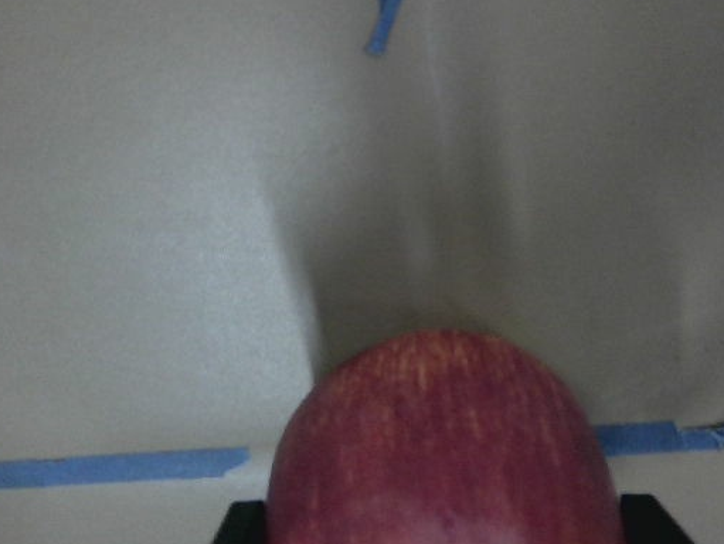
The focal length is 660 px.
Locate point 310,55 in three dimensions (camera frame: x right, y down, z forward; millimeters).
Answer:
(-10, -43, 132)

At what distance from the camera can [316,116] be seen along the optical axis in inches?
5.40

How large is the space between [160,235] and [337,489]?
7.0cm

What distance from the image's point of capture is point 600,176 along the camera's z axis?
0.441ft

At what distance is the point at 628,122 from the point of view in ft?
0.424

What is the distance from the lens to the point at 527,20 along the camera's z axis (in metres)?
0.124

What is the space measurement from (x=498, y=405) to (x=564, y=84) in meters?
0.069

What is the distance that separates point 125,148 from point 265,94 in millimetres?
34

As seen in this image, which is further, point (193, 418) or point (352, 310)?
point (193, 418)

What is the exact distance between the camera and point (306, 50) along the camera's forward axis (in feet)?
0.432

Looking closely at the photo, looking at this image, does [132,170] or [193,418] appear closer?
[132,170]

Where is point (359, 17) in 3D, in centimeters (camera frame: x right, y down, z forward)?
(-0.1, -4.9, 12.8)

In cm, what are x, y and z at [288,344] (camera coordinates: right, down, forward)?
(-1.8, 1.8, 16.3)

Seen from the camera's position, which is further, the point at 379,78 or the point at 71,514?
the point at 71,514

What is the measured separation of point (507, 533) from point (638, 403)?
0.170 feet

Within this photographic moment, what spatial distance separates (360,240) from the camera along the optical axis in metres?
0.147

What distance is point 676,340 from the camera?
0.148 m

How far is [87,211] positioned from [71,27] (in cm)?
4.0

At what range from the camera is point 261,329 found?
6.36 inches

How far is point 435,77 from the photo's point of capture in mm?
131

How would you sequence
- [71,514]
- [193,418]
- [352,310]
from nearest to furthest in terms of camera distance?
[352,310] → [193,418] → [71,514]

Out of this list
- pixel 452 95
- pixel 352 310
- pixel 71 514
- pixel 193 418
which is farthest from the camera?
pixel 71 514

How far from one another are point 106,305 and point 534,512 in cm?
11.0
